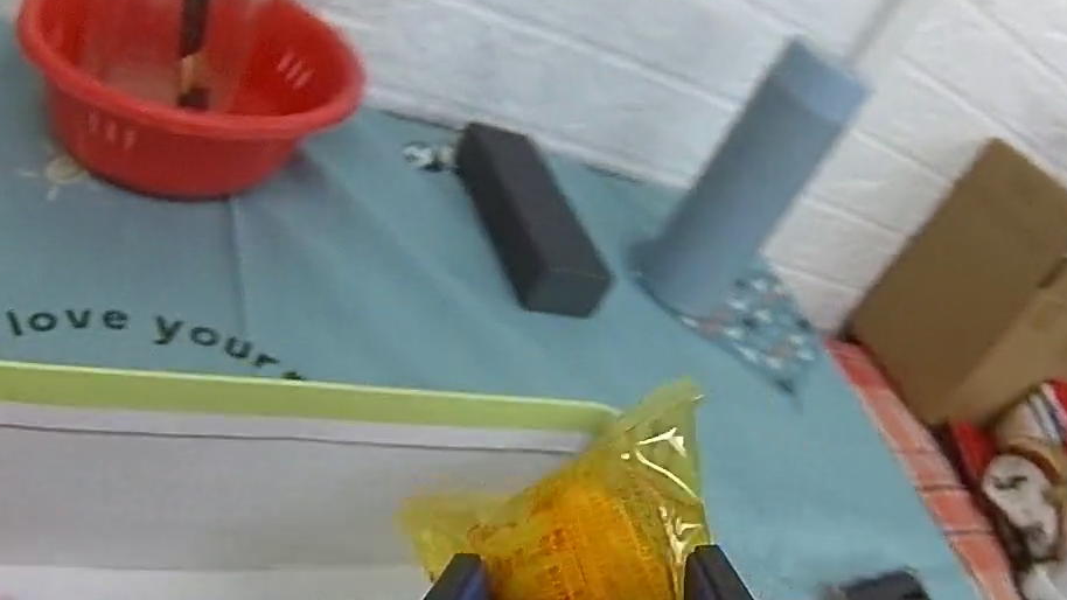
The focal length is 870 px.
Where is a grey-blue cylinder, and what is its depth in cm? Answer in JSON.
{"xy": [809, 98], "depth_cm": 46.8}
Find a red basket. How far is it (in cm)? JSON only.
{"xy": [302, 83], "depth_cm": 45.4}
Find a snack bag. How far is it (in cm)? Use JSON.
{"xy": [581, 557], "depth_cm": 15.1}
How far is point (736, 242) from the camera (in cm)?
52.7
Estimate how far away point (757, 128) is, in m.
0.490
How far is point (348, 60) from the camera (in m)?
0.439
